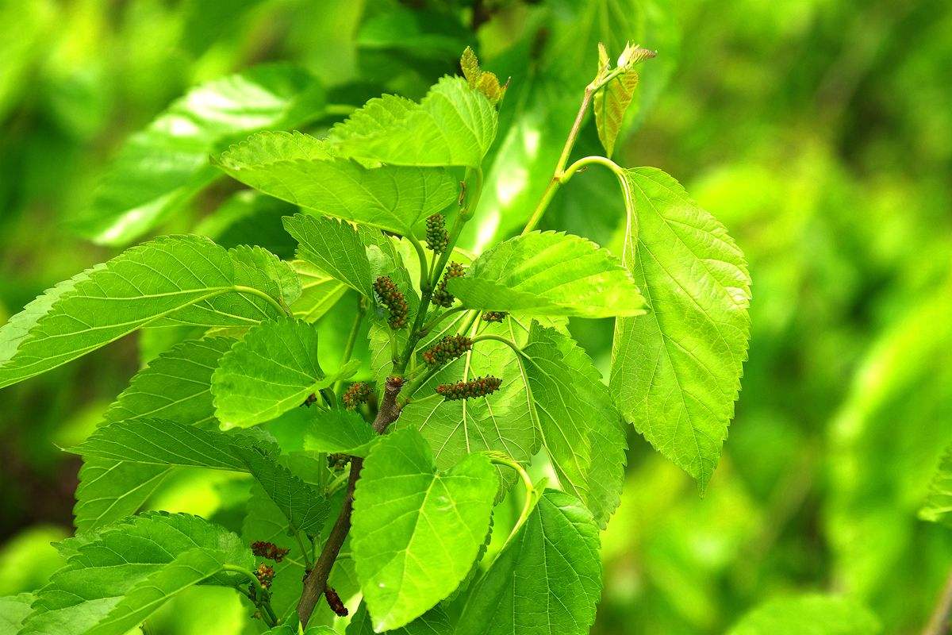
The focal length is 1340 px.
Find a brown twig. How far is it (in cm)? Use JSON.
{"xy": [343, 518], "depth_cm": 42.0}
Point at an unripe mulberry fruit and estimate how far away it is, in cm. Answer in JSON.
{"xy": [470, 388], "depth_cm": 42.1}
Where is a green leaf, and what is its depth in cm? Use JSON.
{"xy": [681, 325], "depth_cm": 44.8}
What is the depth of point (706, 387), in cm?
44.5
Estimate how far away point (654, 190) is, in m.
0.45
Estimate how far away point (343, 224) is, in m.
0.41
